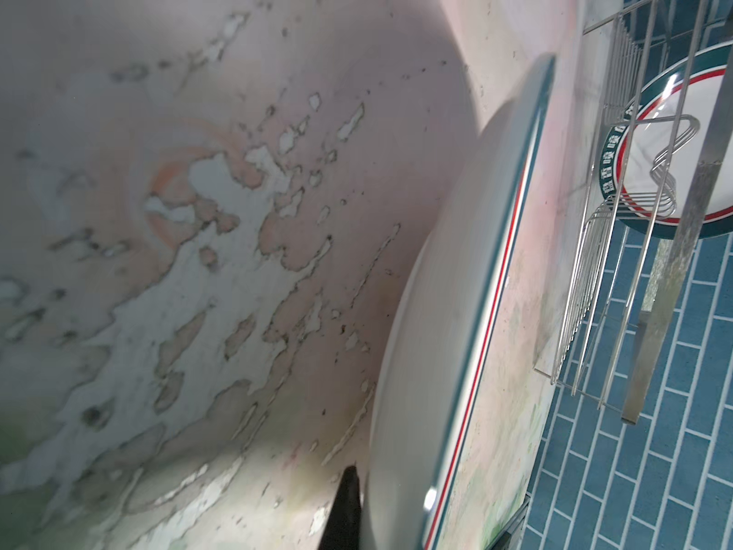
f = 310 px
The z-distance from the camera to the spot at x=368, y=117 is 0.12 meters.
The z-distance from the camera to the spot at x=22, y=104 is 0.06 meters.
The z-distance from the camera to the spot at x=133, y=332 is 0.07 meters.
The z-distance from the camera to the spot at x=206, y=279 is 0.08 meters.
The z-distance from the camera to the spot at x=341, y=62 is 0.10 meters.
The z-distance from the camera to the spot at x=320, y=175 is 0.10 meters.
